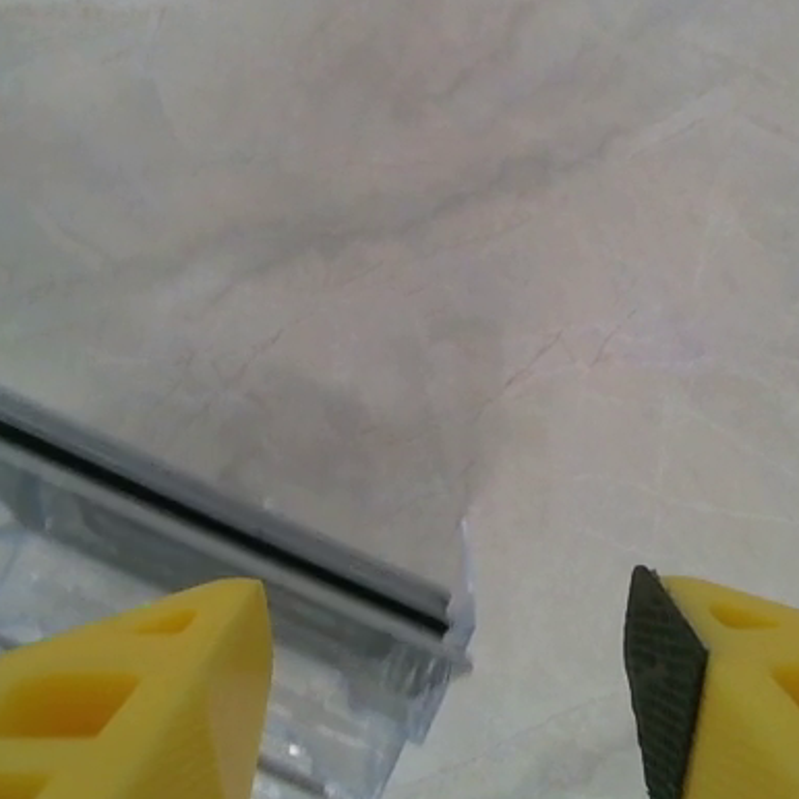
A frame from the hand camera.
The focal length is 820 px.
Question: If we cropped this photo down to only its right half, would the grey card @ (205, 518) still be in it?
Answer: No

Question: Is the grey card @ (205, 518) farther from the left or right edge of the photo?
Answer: Right

